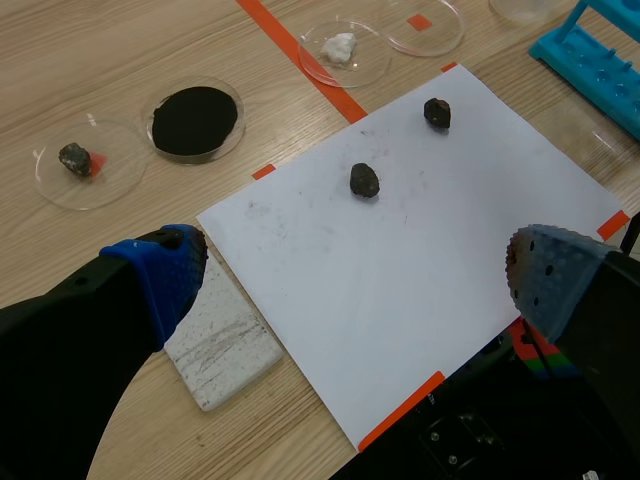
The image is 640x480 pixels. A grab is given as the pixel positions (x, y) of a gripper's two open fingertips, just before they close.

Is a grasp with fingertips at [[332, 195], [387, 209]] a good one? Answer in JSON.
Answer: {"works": false, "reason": "slips"}

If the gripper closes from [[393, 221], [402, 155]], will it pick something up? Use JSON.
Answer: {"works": false, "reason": "misses"}

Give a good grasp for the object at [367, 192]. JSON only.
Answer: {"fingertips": [[337, 177], [391, 189]]}

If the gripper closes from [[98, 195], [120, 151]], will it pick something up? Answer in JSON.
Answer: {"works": false, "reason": "misses"}

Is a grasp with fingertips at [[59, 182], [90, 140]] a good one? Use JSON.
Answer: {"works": true}

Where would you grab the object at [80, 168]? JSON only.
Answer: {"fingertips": [[59, 180], [98, 146]]}

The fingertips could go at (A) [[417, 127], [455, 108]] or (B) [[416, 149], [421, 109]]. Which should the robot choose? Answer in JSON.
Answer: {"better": "A", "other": "slips"}

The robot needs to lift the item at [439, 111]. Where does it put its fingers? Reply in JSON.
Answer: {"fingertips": [[409, 99], [463, 135]]}

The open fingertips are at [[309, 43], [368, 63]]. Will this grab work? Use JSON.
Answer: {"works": true}

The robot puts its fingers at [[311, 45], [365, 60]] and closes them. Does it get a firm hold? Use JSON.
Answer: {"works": true}

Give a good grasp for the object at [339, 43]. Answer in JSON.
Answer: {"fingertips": [[315, 45], [362, 57]]}

